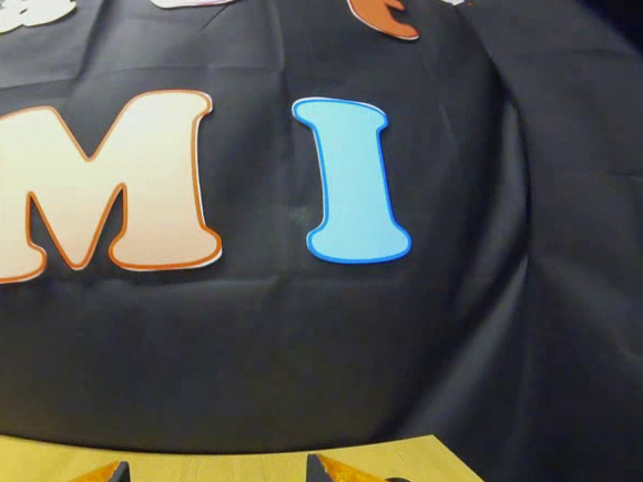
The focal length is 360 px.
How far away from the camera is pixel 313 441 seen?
0.488 metres

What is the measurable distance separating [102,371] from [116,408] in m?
0.070

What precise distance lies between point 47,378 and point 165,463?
23.4cm

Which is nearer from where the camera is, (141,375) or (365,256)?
(141,375)

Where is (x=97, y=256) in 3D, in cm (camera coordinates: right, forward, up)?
(-29.3, 40.1, -1.3)

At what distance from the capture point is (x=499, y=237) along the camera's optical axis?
67.7 cm

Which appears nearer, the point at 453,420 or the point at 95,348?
the point at 95,348

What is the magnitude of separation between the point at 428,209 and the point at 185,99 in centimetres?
43.3

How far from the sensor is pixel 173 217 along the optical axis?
443mm

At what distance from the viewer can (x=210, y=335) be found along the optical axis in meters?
0.445

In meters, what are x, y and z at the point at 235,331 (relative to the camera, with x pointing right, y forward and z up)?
(-0.116, 0.458, -0.141)

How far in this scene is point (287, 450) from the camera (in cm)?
47.2

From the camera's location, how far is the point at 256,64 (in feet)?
1.750

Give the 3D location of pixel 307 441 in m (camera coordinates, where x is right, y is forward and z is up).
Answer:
(-0.003, 0.484, -0.358)

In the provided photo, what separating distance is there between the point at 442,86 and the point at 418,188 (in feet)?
1.081

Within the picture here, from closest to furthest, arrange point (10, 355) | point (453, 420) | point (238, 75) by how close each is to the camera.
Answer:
1. point (10, 355)
2. point (238, 75)
3. point (453, 420)

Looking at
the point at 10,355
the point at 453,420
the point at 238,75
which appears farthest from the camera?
the point at 453,420

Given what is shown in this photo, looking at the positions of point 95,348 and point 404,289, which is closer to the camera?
point 95,348

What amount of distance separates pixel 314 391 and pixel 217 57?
0.636 m

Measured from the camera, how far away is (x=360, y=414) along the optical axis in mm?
522

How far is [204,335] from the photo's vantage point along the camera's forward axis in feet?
1.453

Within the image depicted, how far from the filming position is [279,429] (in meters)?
0.470

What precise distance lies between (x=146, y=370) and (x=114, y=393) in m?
0.068
